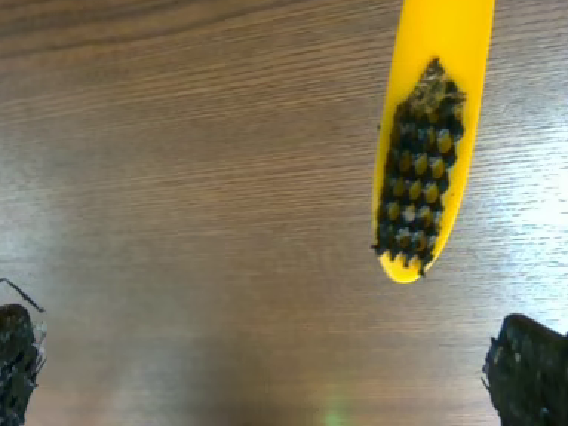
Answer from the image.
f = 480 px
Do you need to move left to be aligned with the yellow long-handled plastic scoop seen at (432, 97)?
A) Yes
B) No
B)
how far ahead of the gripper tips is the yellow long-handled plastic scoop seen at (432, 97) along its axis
2.7 cm.
